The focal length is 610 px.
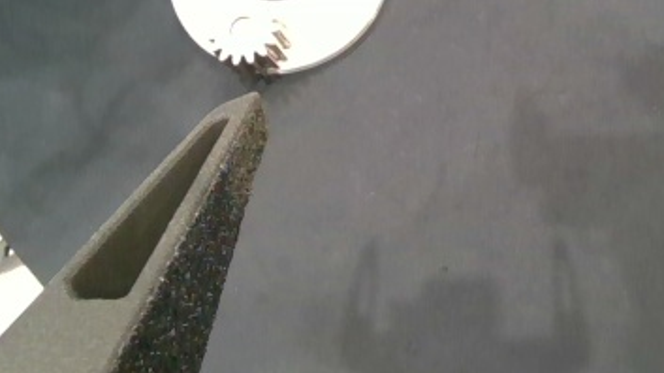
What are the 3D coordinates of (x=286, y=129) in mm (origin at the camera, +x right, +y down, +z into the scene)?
(-25, -35, 372)

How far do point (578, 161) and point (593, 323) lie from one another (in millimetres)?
90

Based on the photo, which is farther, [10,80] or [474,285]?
[10,80]

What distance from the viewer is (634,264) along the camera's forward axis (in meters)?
0.317

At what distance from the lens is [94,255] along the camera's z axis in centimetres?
9.3

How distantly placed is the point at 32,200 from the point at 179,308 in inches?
13.66

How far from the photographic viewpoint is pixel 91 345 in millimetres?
78

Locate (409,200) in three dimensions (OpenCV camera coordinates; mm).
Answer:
(45, 8, 350)

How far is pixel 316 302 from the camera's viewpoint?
35.4cm

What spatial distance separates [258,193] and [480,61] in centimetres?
15.2

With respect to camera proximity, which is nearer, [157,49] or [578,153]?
[578,153]

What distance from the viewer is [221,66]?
386 millimetres

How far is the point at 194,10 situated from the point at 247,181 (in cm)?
29.0

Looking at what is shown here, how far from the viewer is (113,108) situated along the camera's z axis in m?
0.399

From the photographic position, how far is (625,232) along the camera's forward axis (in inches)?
12.59

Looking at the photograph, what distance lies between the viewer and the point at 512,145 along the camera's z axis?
34.0 centimetres

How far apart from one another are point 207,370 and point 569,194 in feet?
0.733

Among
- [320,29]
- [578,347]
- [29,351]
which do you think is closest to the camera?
[29,351]

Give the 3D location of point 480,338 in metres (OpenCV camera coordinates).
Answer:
(0.082, 0.083, 0.331)

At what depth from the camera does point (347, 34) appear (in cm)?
36.3

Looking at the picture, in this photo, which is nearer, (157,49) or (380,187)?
(380,187)

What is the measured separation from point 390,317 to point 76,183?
0.670 ft

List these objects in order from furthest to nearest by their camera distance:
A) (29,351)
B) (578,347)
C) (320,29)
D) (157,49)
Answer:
1. (157,49)
2. (320,29)
3. (578,347)
4. (29,351)
